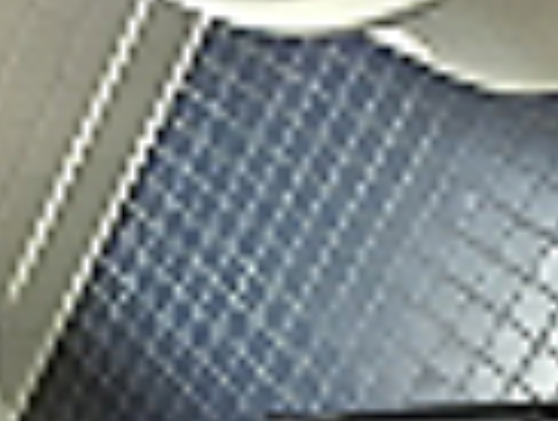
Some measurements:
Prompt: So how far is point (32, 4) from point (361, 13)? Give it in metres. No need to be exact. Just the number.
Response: 0.68

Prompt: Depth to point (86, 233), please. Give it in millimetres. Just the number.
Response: 1362

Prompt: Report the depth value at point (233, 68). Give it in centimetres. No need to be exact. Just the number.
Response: 124

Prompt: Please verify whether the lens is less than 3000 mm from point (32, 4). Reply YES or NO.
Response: YES

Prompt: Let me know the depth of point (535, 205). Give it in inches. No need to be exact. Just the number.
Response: 35

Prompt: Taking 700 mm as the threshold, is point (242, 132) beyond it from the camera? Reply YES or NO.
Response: YES

